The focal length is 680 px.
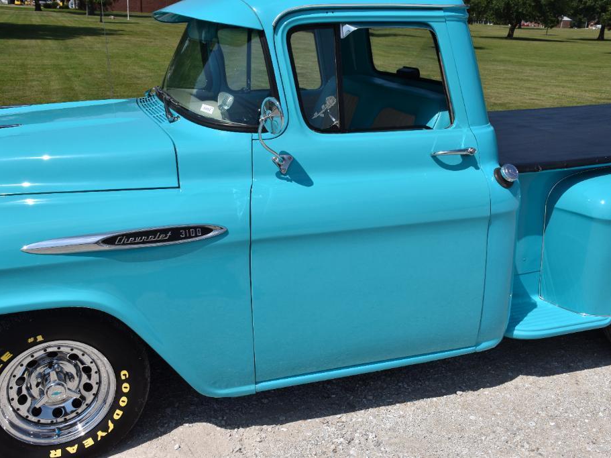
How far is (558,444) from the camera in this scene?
312 cm

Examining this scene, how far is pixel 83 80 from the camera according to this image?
14.7 m

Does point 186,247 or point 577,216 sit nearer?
point 186,247

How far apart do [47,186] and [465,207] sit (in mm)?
1728

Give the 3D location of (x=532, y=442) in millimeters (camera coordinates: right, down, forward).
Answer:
(1035, 977, 3128)

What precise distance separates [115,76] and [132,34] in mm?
2905

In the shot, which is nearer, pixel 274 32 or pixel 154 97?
pixel 274 32

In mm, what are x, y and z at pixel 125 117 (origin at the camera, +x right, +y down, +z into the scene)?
(-837, -517, 3158)

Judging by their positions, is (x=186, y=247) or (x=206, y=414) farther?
(x=206, y=414)

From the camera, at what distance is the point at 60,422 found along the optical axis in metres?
2.84

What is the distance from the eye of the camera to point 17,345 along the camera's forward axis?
8.56ft

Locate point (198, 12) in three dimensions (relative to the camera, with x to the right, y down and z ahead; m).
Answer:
(-0.49, -0.98, 3.09)

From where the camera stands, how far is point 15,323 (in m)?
2.58

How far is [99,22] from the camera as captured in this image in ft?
113

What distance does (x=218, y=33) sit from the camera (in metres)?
2.98

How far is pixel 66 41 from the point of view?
24401 mm

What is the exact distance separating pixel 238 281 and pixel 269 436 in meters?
0.82

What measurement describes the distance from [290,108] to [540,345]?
7.34 ft

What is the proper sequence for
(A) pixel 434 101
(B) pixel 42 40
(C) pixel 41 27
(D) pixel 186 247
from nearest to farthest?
(D) pixel 186 247
(A) pixel 434 101
(B) pixel 42 40
(C) pixel 41 27

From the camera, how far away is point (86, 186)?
8.60 feet

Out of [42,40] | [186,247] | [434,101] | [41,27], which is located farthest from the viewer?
[41,27]

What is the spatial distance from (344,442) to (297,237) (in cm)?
100

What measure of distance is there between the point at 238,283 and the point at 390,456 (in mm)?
1037
